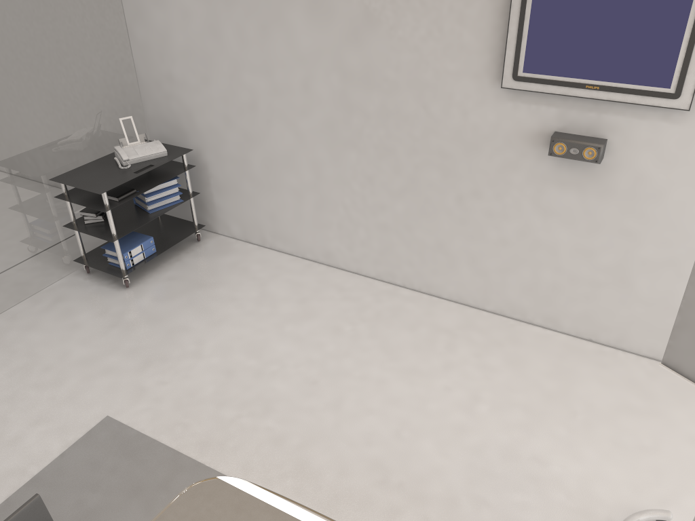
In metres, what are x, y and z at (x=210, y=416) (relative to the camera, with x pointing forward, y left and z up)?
(3.62, 0.83, -0.94)

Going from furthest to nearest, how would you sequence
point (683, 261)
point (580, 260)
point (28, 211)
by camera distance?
point (28, 211) → point (580, 260) → point (683, 261)

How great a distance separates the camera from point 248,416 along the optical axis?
362cm

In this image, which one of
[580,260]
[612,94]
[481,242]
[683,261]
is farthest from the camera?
[481,242]

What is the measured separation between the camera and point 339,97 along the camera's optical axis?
13.9 feet

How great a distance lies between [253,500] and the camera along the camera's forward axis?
2.27 metres

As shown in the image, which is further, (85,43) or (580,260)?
(85,43)

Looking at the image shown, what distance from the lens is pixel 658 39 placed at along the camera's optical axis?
121 inches

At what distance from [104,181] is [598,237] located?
3.51m

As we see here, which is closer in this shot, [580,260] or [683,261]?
[683,261]

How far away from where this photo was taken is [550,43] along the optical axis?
3.35 meters

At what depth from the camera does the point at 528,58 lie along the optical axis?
3440 millimetres

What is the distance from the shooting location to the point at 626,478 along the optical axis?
3182 millimetres

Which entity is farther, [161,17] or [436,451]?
[161,17]

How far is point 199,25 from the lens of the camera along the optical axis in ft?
15.0

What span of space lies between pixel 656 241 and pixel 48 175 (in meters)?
4.31

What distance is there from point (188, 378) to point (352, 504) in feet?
4.68

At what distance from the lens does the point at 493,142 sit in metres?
3.84

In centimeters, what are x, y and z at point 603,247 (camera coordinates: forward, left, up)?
(379, -162, 8)

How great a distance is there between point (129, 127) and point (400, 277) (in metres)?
2.67

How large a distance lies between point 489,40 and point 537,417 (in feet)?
7.38

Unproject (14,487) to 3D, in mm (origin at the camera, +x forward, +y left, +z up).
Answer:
(3210, 1775, -1211)

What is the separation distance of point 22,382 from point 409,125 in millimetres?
3057
